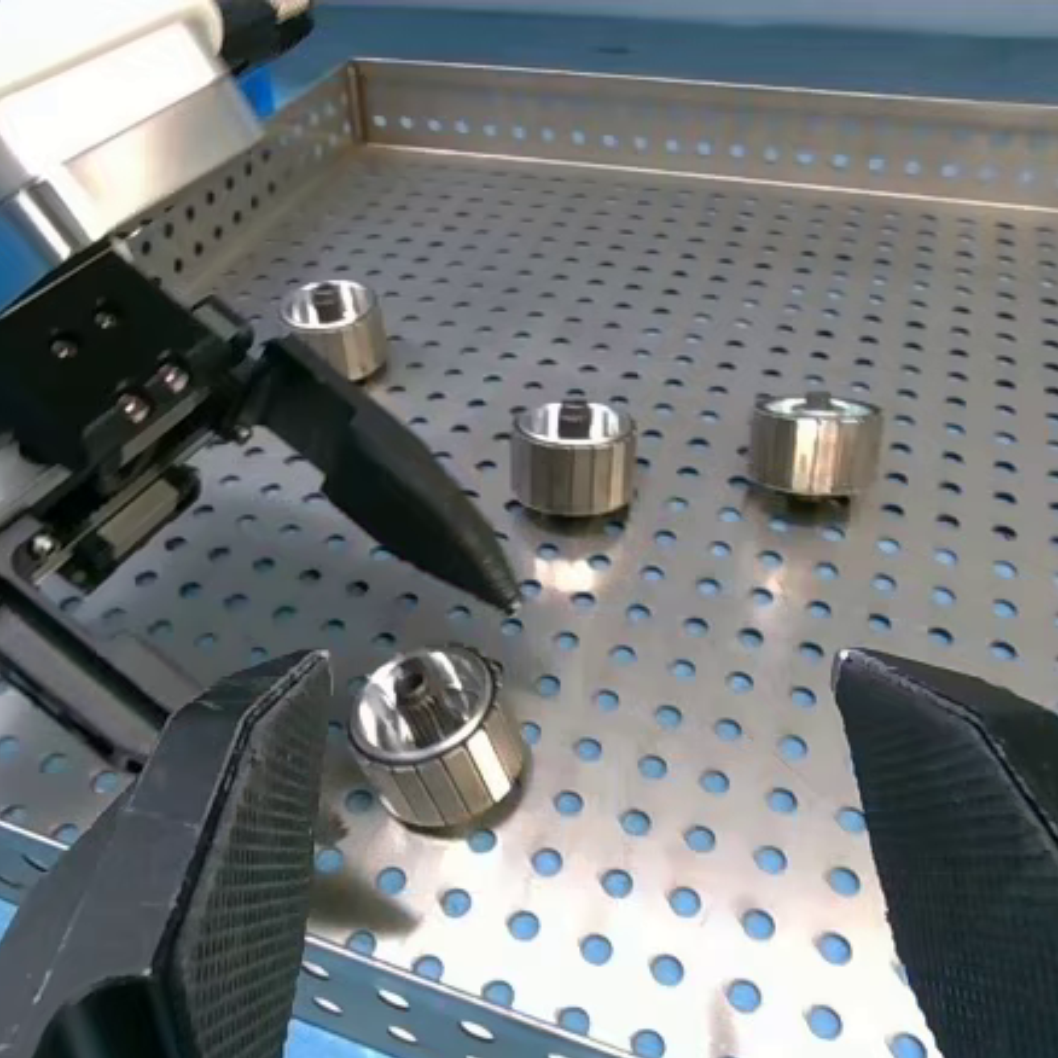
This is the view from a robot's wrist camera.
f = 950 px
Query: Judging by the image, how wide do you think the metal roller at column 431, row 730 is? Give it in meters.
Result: 0.034 meters
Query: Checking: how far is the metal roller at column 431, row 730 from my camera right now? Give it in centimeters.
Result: 21.3 centimeters
